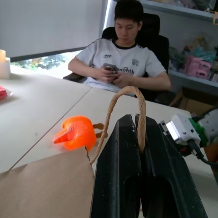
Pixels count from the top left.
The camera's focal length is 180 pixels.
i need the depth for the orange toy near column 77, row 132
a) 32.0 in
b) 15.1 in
b) 15.1 in
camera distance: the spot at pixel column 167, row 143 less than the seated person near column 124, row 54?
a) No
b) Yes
b) Yes
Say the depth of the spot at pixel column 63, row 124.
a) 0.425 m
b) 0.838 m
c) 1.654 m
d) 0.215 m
a) 0.425 m
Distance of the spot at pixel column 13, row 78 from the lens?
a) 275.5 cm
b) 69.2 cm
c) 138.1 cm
b) 69.2 cm
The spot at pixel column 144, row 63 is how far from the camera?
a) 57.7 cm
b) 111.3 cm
b) 111.3 cm
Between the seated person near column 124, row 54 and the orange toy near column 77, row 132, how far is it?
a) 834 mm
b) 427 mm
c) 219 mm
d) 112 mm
a) 834 mm
